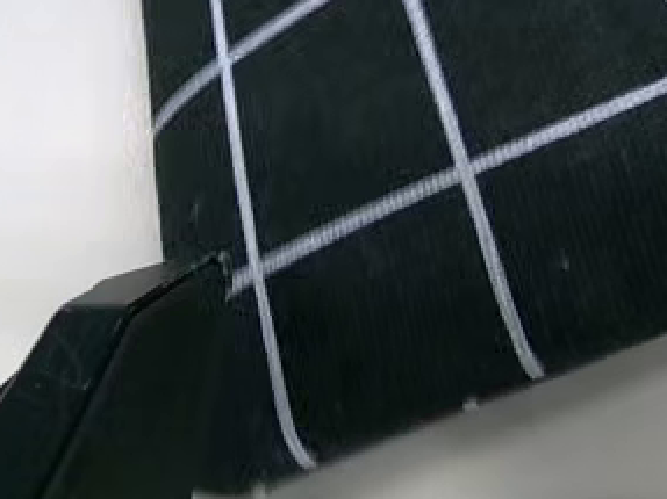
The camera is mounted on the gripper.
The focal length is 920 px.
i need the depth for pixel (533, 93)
10.9 centimeters.

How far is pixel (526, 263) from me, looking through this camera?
10.4 centimeters.

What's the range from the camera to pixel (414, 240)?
11.4 centimeters.

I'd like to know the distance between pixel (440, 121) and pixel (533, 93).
1.3 centimeters.

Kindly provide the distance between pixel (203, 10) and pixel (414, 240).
6.3 centimeters.

